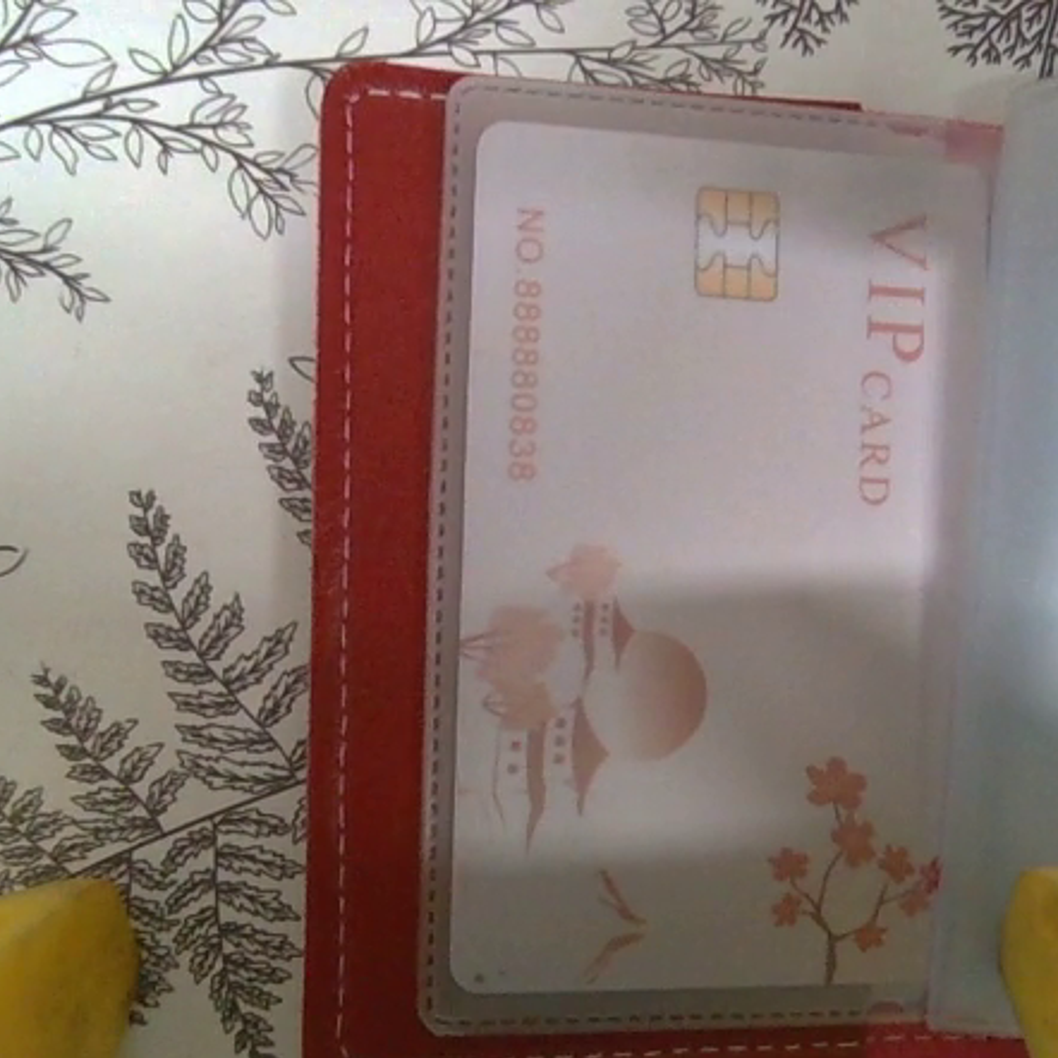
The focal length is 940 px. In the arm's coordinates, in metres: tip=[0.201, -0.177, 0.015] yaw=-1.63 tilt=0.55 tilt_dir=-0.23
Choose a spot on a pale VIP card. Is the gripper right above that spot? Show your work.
Pale VIP card: pixel (714, 324)
Spot straight below the gripper: (567, 917)
Offset right in the picture ≈ 0.017 m
Offset up in the picture ≈ 0.059 m
Picture right, in the arm's axes = (cos(yaw), sin(yaw)) = (cos(-1.63), sin(-1.63)) = (-0.059, -0.998)
Picture up, in the arm's axes = (-sin(yaw), cos(yaw)) = (0.998, -0.059)
Move = offset right × picture right + offset up × picture up = 0.017 × (-0.059, -0.998) + 0.059 × (0.998, -0.059) = (0.058, -0.020) m
New position = tip + move = (0.201, -0.177) + (0.058, -0.020) = (0.259, -0.197) m
Length of the move = √(0.058² + (-0.020)²) = 0.061 m
Lined up (within 0.02 m)? 0.061 ≥ 0.02, so no
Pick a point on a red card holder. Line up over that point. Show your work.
Red card holder: pixel (367, 1042)
Spot straight below the gripper: (567, 917)
Offset right in the picture ≈ -0.019 m
Offset up in the picture ≈ -0.012 m
Picture right, in the arm's axes = (cos(yaw), sin(yaw)) = (cos(-1.63), sin(-1.63)) = (-0.059, -0.998)
Picture up, in the arm's axes = (-sin(yaw), cos(yaw)) = (0.998, -0.059)
Move = offset right × picture right + offset up × picture up = -0.019 × (-0.059, -0.998) + (-0.012) × (0.998, -0.059) = (-0.011, 0.020) m
New position = tip + move = (0.201, -0.177) + (-0.011, 0.020) = (0.190, -0.157) m
Length of the move = √((-0.011)² + 0.020²) = 0.023 m
Lined up to begin with (within 0.02 m)? 0.023 ≥ 0.02, so no
